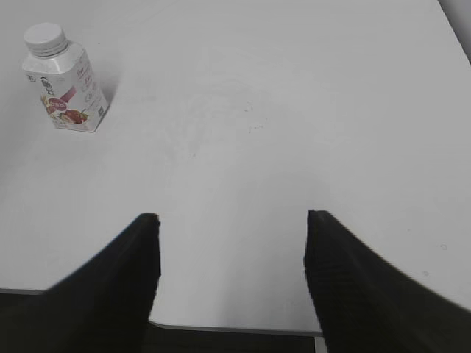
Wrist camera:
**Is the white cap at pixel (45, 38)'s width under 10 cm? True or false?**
true

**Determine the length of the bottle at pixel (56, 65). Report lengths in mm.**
It measures roughly 129 mm.

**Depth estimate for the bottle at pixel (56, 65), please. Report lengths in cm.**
Around 38.6 cm.

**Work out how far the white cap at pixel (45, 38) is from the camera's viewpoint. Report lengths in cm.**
That's 37.3 cm.

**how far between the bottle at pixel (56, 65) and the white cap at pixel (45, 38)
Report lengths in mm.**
~28 mm

